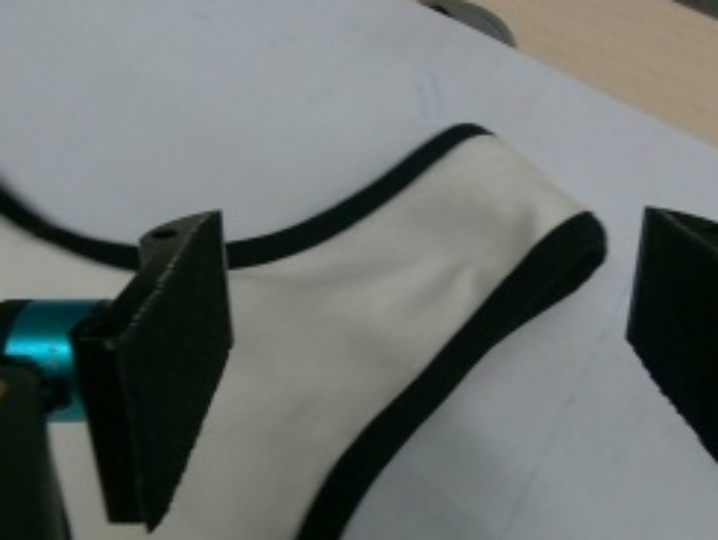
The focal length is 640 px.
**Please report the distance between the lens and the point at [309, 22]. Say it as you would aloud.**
two hundred thirty-one millimetres

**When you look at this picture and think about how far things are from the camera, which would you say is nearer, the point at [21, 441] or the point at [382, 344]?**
the point at [21, 441]

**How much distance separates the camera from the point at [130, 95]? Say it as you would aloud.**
two hundred thirteen millimetres

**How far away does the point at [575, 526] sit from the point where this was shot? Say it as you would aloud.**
one hundred fifty millimetres

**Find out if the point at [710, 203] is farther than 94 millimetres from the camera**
yes

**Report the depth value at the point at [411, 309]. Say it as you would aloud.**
one hundred seventy-six millimetres

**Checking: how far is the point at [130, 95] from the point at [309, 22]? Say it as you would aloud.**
sixty-nine millimetres

